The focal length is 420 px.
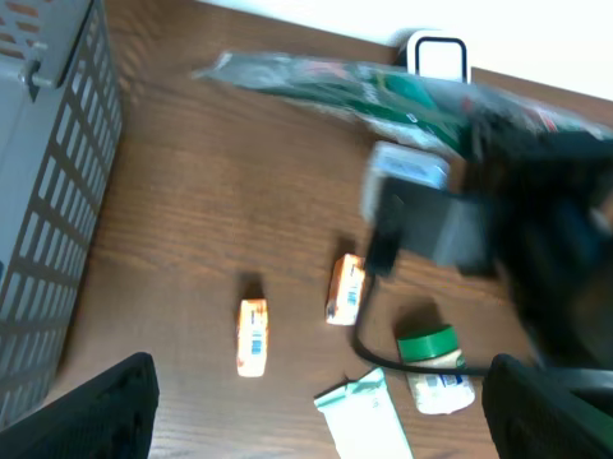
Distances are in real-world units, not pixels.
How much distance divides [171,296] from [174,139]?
0.184 meters

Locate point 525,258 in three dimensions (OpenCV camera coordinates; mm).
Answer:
(108, 14, 200)

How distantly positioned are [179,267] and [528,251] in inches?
14.35

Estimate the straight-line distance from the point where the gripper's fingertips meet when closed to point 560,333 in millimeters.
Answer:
130

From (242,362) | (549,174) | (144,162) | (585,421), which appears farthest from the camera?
(144,162)

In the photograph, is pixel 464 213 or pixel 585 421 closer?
pixel 585 421

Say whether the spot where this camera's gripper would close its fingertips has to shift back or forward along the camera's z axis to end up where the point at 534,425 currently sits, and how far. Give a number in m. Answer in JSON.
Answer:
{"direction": "back", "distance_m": 0.020}

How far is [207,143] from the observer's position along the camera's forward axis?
0.502m

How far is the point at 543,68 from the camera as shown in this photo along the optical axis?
60.8cm

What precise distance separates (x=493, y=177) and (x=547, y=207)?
30 millimetres

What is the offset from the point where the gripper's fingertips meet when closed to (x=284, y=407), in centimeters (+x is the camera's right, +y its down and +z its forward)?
(-2.6, 16.2, 36.0)

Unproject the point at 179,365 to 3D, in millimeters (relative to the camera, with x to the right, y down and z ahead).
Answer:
(-135, 144, 442)

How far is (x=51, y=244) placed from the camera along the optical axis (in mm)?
286

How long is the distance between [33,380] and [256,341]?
184 mm

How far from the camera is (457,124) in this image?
0.883ft

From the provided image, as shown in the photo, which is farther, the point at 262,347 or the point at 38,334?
the point at 262,347

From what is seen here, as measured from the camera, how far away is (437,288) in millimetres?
527

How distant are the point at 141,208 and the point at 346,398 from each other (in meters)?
0.311

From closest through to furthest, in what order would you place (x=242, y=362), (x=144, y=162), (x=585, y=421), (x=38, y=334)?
(x=585, y=421)
(x=38, y=334)
(x=242, y=362)
(x=144, y=162)

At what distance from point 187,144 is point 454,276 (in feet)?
1.223

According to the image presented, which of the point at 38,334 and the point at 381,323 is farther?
the point at 381,323

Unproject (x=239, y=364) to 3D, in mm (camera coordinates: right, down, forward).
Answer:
(-66, 132, 409)

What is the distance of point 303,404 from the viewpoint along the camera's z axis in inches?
18.14

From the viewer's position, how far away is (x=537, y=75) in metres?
0.626

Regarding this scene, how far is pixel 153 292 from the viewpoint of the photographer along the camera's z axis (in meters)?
0.452

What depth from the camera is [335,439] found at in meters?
0.443

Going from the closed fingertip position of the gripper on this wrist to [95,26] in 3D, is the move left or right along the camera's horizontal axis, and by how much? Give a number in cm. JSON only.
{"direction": "left", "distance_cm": 14.7}
